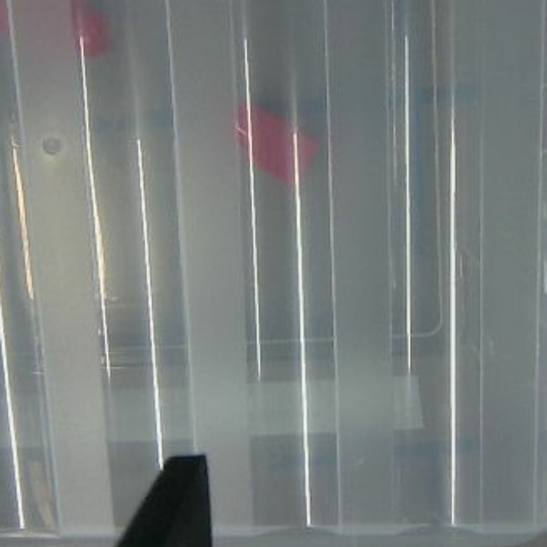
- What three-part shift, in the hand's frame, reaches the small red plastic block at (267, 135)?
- 60 millimetres to the left, 66 millimetres up, 160 millimetres forward
